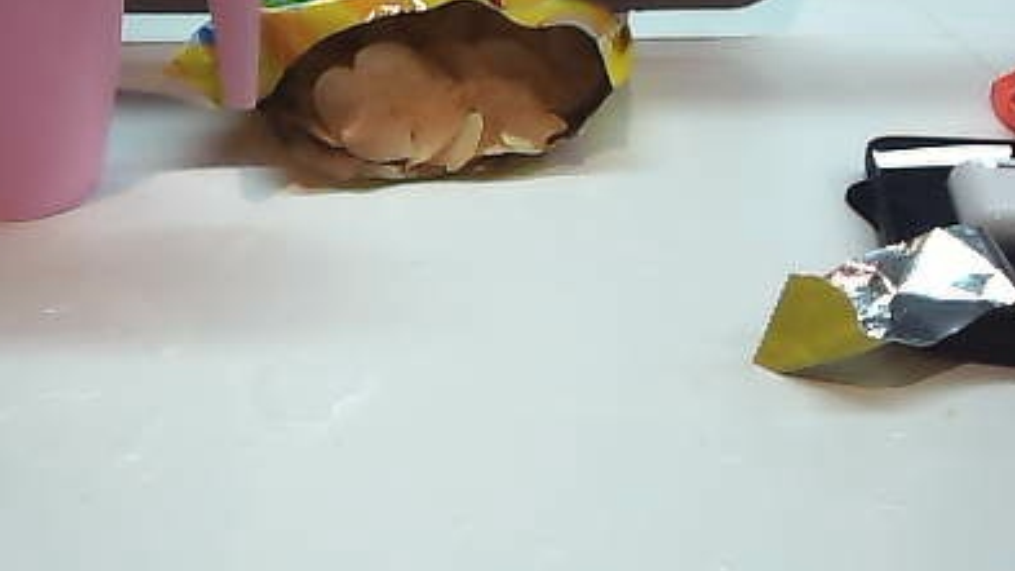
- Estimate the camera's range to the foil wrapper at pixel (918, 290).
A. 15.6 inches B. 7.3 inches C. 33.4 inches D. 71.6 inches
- A.
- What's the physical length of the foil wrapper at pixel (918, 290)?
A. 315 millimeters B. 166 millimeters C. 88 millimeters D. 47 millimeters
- C.
